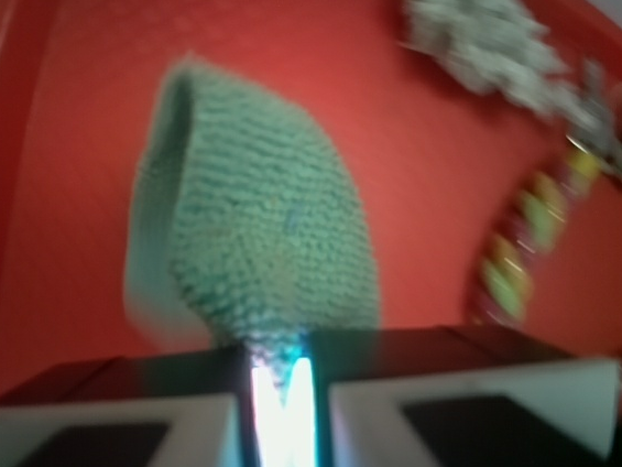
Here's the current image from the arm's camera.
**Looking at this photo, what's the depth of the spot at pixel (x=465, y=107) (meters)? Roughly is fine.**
That's 0.14 meters.

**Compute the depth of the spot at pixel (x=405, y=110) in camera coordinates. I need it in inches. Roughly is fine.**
Maybe 5 inches.

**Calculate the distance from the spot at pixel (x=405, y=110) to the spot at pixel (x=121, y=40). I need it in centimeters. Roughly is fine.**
Roughly 10 centimeters in a straight line.

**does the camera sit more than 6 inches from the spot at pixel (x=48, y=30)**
no

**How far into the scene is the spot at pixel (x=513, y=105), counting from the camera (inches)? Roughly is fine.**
The depth is 6 inches.

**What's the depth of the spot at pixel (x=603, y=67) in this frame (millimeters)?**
The spot at pixel (x=603, y=67) sits about 160 millimeters away.

